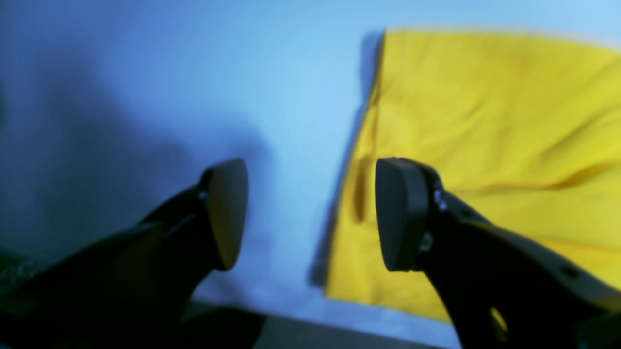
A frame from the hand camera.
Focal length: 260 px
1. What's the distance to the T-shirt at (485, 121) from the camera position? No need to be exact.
Its depth is about 18 cm.
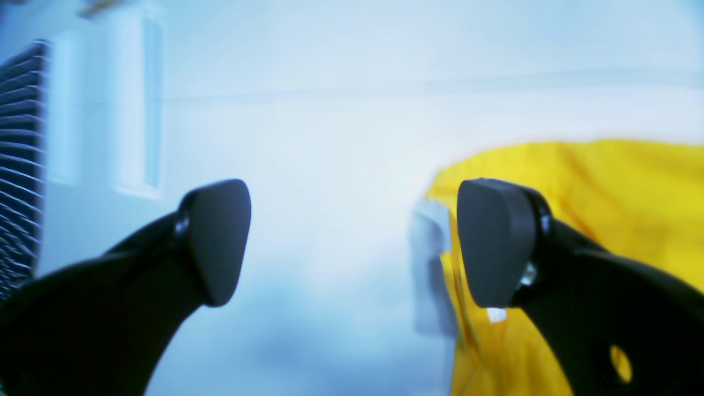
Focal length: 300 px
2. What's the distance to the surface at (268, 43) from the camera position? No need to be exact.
Its depth is about 30 cm.
